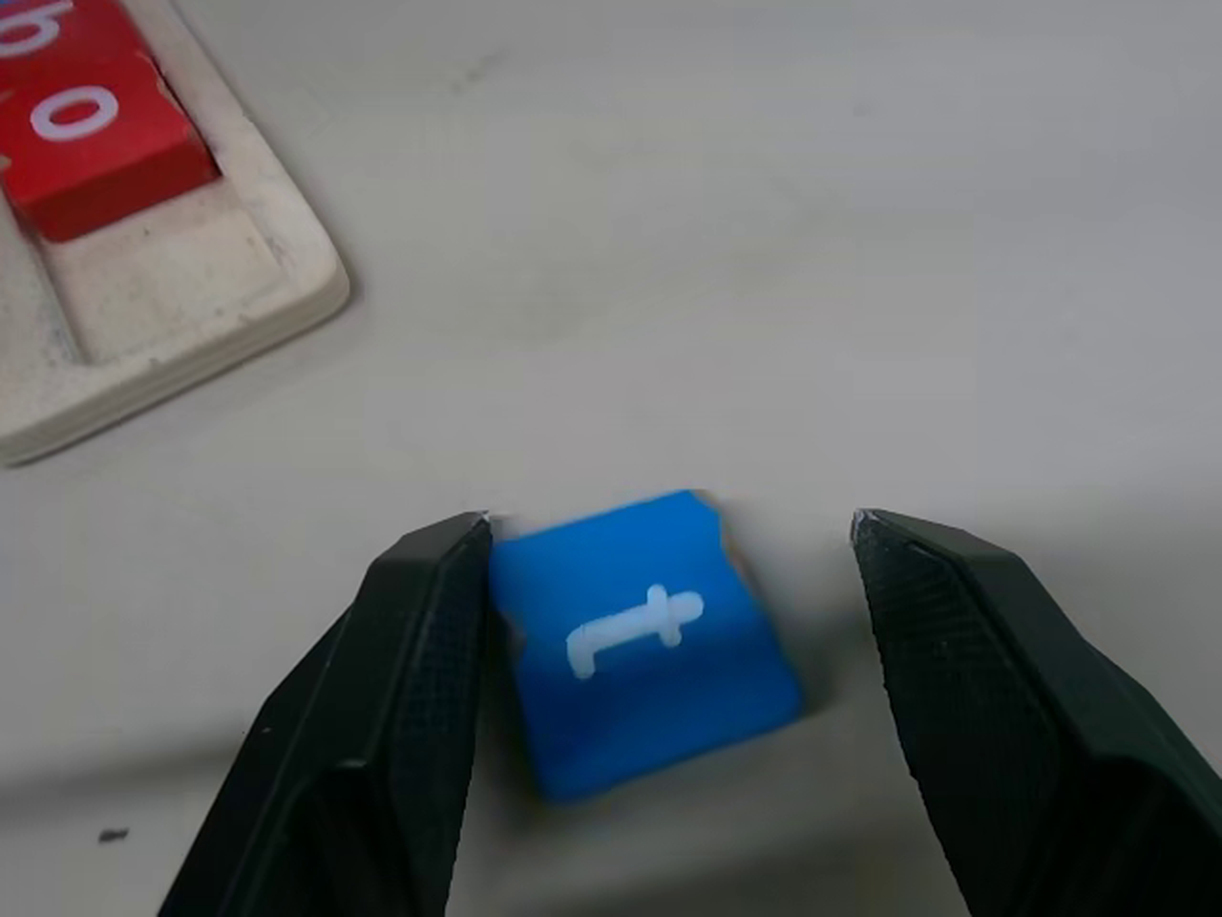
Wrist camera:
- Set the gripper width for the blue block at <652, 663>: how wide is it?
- approx. 1.2 inches
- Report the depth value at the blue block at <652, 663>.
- approx. 3.5 inches
